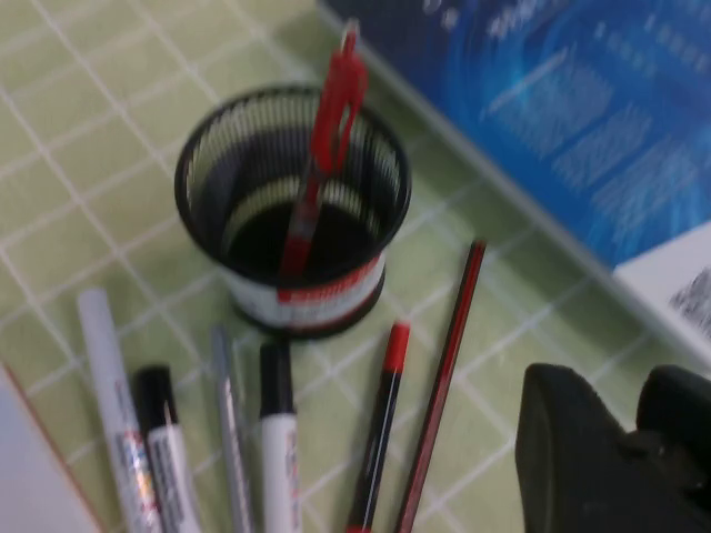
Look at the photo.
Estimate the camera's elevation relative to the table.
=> Around 323 mm.
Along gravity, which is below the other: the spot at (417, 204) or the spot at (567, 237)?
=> The spot at (417, 204).
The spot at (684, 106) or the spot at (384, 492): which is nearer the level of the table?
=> The spot at (384, 492).
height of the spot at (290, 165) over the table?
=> Around 55 mm.
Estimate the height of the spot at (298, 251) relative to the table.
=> Around 50 mm.
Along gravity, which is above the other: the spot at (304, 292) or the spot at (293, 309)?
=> The spot at (304, 292).
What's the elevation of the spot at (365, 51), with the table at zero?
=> Around 25 mm.
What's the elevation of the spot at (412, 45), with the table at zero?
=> Around 31 mm.
